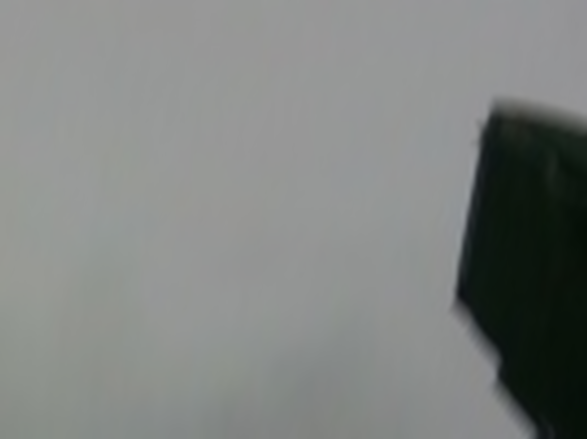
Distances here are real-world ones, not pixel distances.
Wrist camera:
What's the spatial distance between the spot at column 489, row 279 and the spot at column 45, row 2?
20.4 cm

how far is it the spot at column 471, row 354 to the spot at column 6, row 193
10.8 cm

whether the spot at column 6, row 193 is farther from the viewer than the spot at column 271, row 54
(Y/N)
N

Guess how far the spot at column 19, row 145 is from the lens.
23.1 cm

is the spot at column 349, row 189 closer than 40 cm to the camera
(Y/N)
Y

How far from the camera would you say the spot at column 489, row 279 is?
10.4 cm

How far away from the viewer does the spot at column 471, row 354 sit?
20.9 cm

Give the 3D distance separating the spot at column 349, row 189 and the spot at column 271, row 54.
5.2 cm

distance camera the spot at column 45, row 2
27.1 cm

